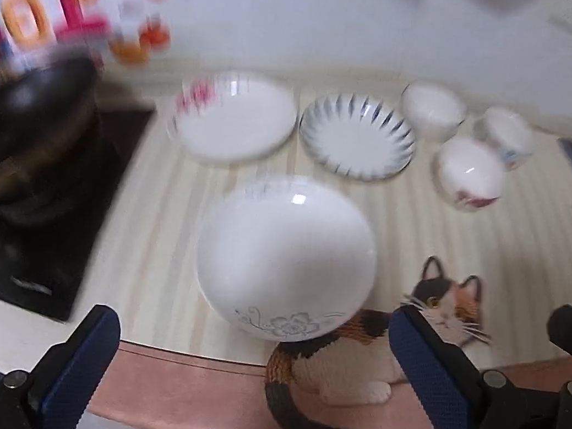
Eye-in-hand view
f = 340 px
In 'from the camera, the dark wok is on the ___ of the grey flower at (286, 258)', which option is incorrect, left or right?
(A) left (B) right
B

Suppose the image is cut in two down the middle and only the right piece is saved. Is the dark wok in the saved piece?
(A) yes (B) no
B

